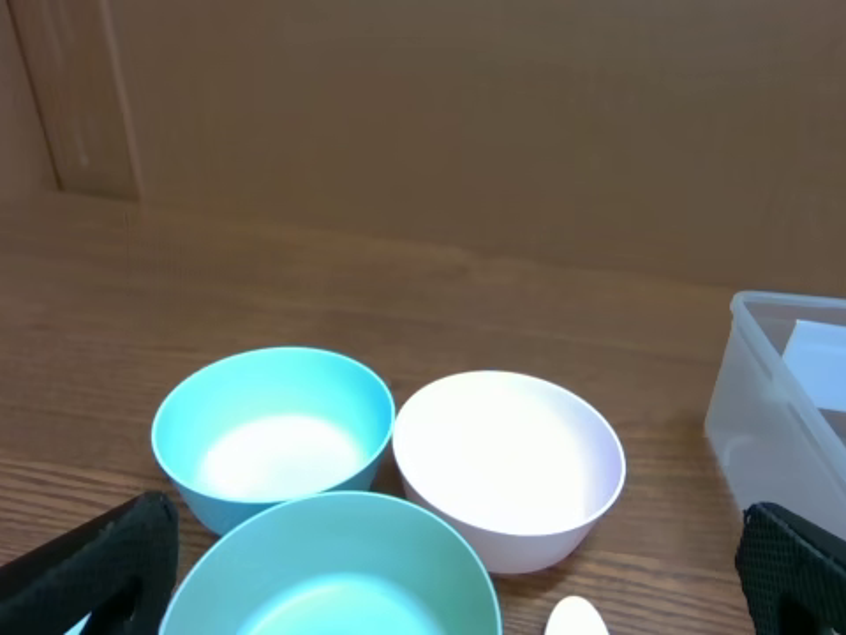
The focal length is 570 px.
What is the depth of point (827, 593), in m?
0.073
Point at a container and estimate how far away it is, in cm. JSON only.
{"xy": [510, 459], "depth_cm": 34.2}
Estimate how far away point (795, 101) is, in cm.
51.3
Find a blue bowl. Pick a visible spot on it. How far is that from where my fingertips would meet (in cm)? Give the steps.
Where the fingertips would meet: pixel (458, 522), depth ≈ 9.5 cm
Blue bowl: pixel (346, 563), depth ≈ 25.8 cm
Ahead = object depth - fingertip depth = 25.8 - 9.5 = 16.3 cm
Right of the fingertips ≈ -5.2 cm
Down from the fingertips ≈ 7.6 cm
Straight-line distance = √(ahead² + right² + down²) = √(16.3² + (-5.2)² + 7.6²) = 18.7 cm
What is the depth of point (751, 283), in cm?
60.2
